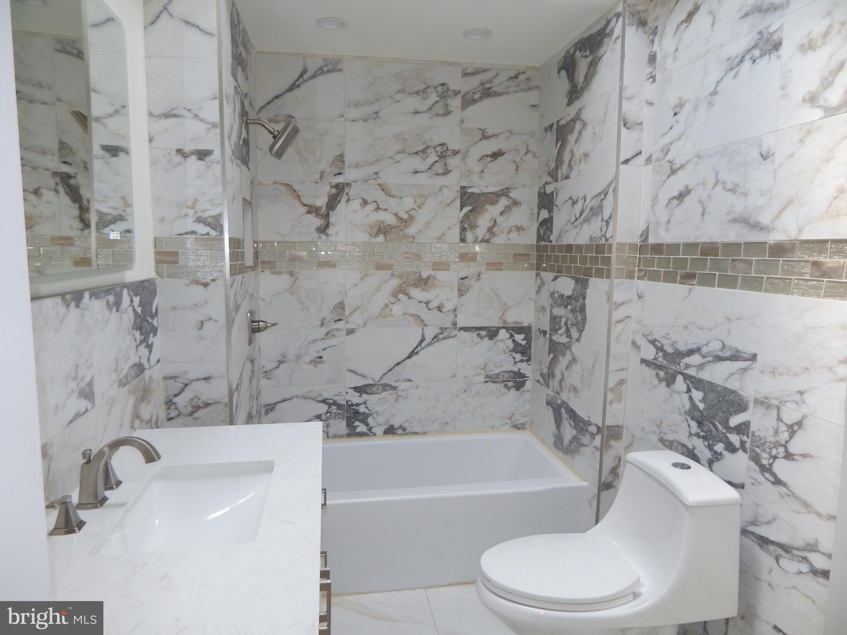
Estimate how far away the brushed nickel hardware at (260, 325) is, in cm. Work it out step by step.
Opposite edges: (249, 310), (249, 345)
Real size ~ 15.9 cm
Size in pixels = 345 - 310 = 35 px
Focal length ~ 540 px
Distance from the camera = focal length * real size / size in pixels = 540 * 15.9 / 35 = 245.3 cm
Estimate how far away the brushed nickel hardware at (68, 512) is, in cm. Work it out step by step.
Opposite edges: (66, 494), (66, 535)
Real size ~ 8.2 cm
Size in pixels = 535 - 494 = 41 px
Distance from the camera = focal length * real size / size in pixels = 540 * 8.2 / 41 = 108.0 cm
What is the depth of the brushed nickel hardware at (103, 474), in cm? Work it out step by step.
Opposite edges: (76, 507), (153, 445)
Real size ~ 22.6 cm
Size in pixels = sqrt((153 - 76)**2 + (507 - 445)**2) = 99 px
Distance from the camera = focal length * real size / size in pixels = 540 * 22.6 / 99 = 123.3 cm
